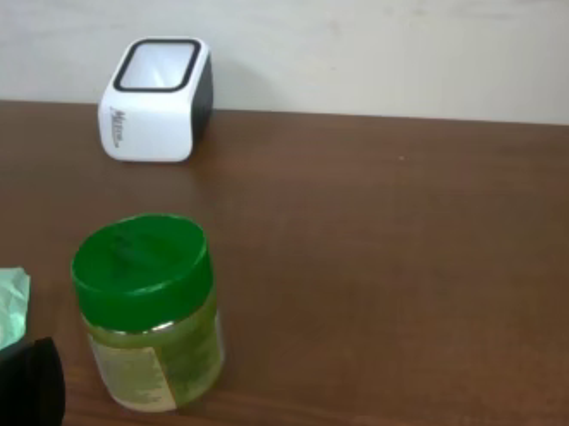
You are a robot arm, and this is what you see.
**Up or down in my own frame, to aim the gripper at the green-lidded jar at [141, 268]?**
Down.

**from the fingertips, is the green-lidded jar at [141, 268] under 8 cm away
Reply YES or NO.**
NO.

